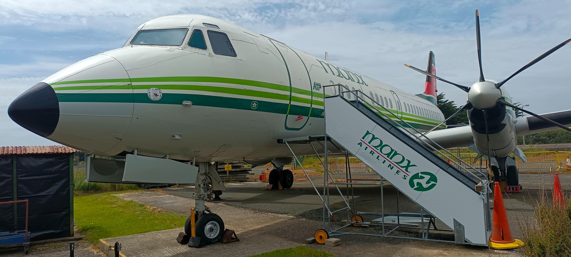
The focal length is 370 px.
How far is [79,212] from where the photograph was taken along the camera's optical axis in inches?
512

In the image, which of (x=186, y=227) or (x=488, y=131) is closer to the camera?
(x=186, y=227)

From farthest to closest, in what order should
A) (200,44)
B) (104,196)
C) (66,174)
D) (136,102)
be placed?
(104,196) → (66,174) → (200,44) → (136,102)

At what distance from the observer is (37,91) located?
5070 millimetres

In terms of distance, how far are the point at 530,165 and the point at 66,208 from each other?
3562 cm

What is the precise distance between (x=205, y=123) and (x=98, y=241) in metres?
4.19

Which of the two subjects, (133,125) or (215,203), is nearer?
(133,125)

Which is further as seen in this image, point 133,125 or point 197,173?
point 197,173

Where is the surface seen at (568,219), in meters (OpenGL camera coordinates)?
(3.97, -1.28, -5.19)

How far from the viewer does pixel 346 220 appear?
913 cm

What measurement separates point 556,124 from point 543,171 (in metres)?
18.5

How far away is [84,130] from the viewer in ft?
17.3

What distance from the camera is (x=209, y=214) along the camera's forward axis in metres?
7.20

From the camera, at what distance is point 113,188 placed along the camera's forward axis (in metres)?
21.1

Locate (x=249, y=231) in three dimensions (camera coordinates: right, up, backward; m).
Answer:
(-0.80, -2.33, -8.35)

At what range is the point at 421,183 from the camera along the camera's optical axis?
637 cm

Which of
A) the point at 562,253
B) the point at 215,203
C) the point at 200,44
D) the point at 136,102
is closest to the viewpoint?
the point at 562,253

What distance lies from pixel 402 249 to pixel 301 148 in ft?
12.7

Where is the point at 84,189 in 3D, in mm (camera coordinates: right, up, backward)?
(-11028, -3370, -20328)

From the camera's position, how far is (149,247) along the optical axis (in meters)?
7.11

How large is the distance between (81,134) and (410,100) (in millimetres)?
14598

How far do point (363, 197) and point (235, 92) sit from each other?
8961mm

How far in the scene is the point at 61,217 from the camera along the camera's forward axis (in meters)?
8.67
